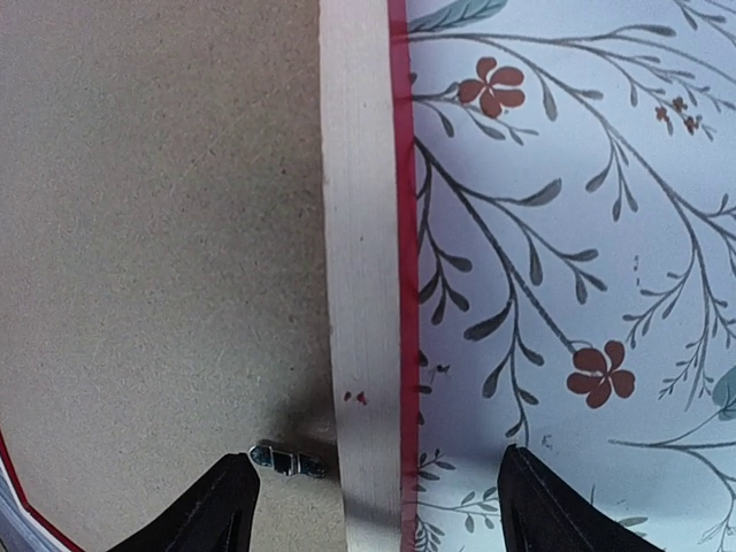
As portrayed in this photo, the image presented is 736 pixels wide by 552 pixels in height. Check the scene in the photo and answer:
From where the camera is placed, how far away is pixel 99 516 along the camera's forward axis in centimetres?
15.4

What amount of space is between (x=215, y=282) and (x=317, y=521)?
0.263ft

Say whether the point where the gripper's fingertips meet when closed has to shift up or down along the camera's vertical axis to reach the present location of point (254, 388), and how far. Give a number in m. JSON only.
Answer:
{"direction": "up", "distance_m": 0.021}

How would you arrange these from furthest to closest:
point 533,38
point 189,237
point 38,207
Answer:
point 38,207 > point 189,237 > point 533,38

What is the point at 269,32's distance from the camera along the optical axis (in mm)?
86

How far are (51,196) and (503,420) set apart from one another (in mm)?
182

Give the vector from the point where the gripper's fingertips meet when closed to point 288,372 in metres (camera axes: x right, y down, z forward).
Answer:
(-0.023, -0.027, 0.005)

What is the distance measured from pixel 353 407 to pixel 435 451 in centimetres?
3.4

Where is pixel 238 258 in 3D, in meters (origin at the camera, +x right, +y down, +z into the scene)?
(-0.034, -0.004, 0.097)

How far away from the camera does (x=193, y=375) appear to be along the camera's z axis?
0.356 feet

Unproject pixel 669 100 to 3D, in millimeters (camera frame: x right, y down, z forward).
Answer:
(73, -42, 70)

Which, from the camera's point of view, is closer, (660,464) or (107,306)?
(660,464)

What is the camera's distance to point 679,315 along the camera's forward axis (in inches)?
3.00

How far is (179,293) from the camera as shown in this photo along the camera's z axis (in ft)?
0.34

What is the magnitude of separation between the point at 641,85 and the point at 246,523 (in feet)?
0.50

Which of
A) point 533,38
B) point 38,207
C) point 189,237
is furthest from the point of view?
point 38,207

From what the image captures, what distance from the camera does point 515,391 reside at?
0.09 m

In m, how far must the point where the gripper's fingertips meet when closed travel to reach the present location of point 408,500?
0.02

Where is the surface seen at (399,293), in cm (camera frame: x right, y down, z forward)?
(0.6, 0.4, 7.7)

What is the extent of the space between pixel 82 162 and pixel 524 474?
17.1 centimetres

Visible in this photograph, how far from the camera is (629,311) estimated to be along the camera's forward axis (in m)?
0.08

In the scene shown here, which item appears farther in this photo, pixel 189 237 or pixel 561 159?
pixel 189 237

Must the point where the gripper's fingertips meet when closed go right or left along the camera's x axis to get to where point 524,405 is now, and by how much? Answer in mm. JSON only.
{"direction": "right", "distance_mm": 38}

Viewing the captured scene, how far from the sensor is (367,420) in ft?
0.27

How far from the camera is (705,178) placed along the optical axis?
7.0 centimetres

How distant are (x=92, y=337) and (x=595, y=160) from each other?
0.17 meters

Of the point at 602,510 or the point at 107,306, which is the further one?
the point at 107,306
